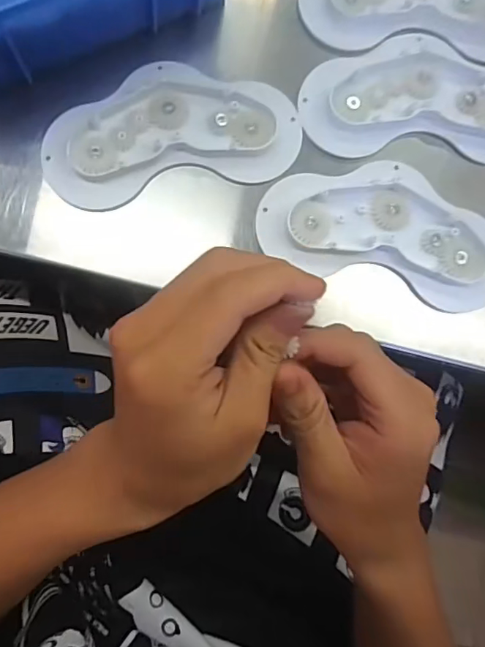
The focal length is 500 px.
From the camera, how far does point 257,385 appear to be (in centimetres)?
22.2

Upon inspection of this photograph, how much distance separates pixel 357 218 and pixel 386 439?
13.0 cm

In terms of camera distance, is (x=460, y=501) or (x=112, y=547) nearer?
(x=112, y=547)

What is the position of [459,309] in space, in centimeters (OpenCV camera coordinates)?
(12.8, -1.1, 31.1)

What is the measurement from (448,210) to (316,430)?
0.519ft

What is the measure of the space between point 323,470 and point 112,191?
187 mm

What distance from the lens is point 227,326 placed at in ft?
0.639

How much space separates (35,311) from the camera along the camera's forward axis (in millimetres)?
398

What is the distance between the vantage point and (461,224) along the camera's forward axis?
303 millimetres

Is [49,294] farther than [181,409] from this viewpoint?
Yes

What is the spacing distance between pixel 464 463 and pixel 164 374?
0.937m

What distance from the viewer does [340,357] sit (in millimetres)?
238

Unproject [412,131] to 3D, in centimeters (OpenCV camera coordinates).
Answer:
(10.5, -12.1, 31.0)

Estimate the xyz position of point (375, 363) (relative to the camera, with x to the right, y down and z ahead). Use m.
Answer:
(0.059, 0.017, 0.235)

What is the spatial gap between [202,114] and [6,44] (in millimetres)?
110

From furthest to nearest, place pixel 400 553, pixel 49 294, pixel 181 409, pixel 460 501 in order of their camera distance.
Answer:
pixel 460 501
pixel 49 294
pixel 400 553
pixel 181 409

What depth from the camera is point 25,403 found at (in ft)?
1.236

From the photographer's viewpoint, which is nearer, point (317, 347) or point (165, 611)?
point (317, 347)

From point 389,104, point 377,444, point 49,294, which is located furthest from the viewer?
point 49,294

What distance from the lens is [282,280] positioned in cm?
19.8

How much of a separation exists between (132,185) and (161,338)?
0.406ft

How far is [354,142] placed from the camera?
1.007ft

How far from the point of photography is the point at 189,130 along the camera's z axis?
0.285 m
